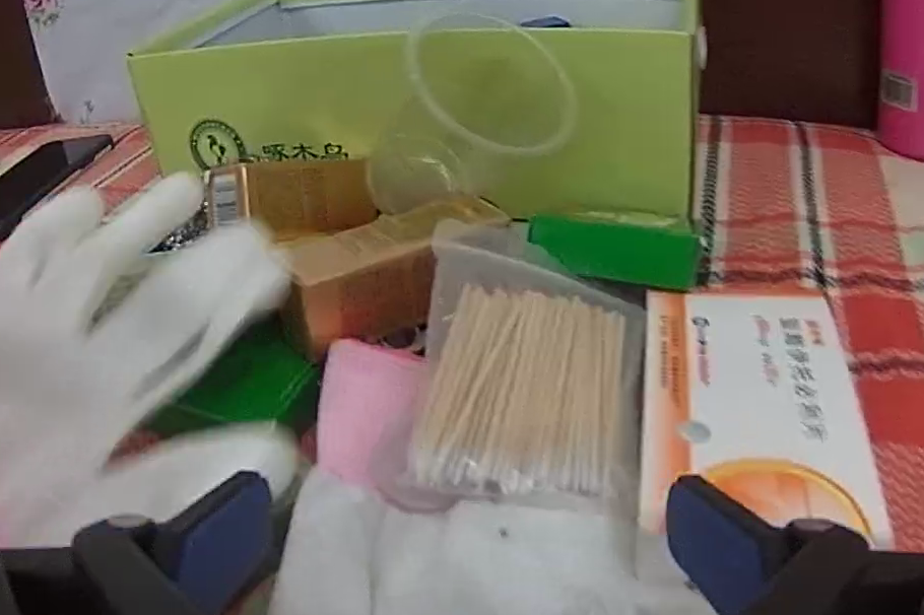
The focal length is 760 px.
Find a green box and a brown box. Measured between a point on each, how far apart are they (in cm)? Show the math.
Green box: at (298, 70), depth ≈ 32.1 cm
Brown box: at (365, 280), depth ≈ 23.6 cm
Gap in the image plane ≈ 10.6 cm
Depth gap = 32.1 − 23.6 = 8.5 cm
Distance = √(gap in the image plane² + depth gap²) = √(10.6² + 8.5²) = 13.6 cm
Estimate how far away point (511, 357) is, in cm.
21.2
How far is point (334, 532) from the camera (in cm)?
17.8
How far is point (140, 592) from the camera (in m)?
0.071
